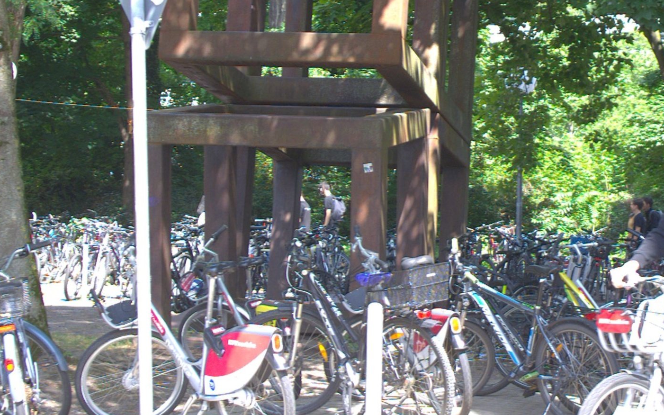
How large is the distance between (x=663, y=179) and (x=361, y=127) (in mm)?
27688

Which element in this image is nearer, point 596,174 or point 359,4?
point 359,4

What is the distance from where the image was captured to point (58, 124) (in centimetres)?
4267

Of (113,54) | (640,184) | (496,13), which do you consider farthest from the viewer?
(113,54)

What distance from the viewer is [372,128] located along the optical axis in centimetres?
1361

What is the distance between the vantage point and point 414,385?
9.07m

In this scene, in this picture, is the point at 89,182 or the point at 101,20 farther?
the point at 89,182

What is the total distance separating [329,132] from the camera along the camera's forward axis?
44.8ft

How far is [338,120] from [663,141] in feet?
71.5

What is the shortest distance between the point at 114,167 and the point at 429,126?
99.5ft

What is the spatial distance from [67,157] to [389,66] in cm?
3252

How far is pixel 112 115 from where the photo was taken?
42.2m

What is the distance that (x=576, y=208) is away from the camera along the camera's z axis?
37.1 metres

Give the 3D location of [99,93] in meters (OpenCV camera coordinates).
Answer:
(-6.35, -3.09, 44.57)

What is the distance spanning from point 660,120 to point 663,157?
291cm

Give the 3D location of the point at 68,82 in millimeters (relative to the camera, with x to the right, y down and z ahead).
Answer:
(-6409, -3027, 39648)

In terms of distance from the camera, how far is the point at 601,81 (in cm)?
2120

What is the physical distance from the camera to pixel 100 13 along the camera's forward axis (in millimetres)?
37574

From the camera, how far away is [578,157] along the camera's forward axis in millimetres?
39920

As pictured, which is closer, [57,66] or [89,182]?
[57,66]

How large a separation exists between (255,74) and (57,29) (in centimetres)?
2481

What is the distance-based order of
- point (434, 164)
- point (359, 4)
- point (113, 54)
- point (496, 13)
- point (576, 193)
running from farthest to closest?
point (113, 54) → point (576, 193) → point (496, 13) → point (359, 4) → point (434, 164)

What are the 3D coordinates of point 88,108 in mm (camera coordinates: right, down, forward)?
(-5941, -2407, 39801)
